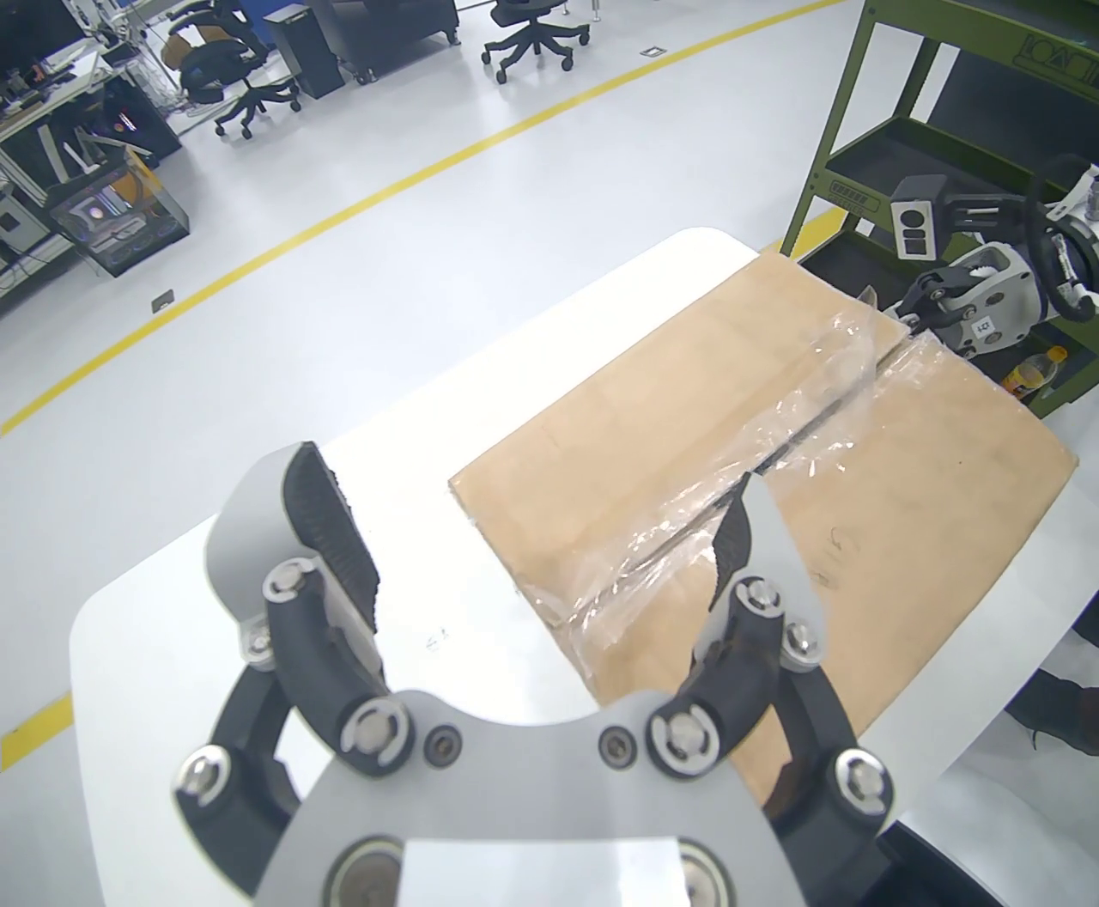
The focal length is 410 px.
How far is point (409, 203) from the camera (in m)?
1.855
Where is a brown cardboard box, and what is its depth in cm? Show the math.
Location: (910, 524)
Endpoints: (656, 330), (910, 681)
Size in pixels = sqrt((910 - 656)^2 + (681 - 330)^2) = 433 px
Actual size: about 24.4 cm
Depth = focal length * actual size / size in pixels = 410 * 24.4 / 433 = 23.1 cm
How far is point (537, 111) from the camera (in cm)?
208.8
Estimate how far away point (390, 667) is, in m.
0.379
